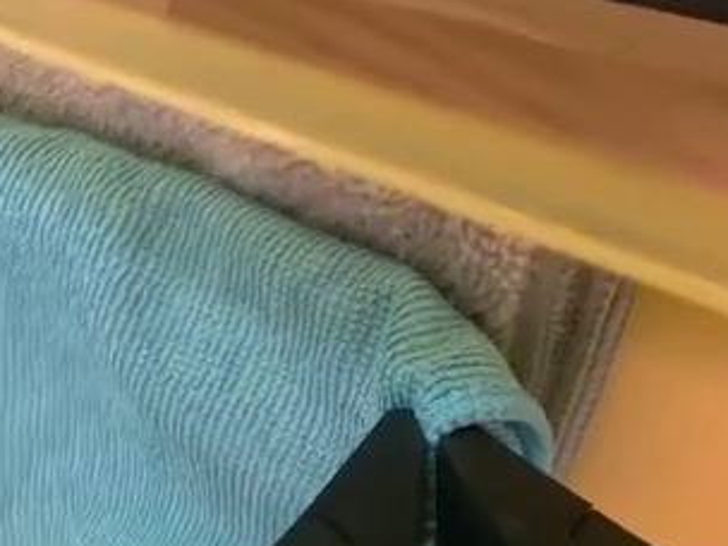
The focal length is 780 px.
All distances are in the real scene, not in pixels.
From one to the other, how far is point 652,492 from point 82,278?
0.108m

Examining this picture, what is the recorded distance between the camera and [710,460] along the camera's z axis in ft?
0.413

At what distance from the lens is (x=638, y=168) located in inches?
4.74

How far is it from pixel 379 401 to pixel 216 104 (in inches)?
2.47

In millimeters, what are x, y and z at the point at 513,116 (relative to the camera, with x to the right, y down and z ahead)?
(25, -26, 129)

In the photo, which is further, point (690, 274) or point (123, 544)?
point (123, 544)

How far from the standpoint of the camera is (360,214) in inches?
4.97

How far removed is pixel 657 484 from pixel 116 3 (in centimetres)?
14.7

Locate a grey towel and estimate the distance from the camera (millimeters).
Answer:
[530, 295], 116 millimeters

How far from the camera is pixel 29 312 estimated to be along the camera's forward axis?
15.6 cm

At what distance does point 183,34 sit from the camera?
0.538 feet

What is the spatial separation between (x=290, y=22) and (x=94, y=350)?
0.072 metres

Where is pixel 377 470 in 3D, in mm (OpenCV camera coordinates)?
(1, 22, 84)

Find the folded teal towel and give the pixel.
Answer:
(123,372)

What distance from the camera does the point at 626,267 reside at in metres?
0.116

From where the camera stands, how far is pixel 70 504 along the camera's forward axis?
6.51 inches

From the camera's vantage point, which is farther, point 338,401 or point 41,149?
point 41,149

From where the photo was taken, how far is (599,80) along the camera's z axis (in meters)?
0.120
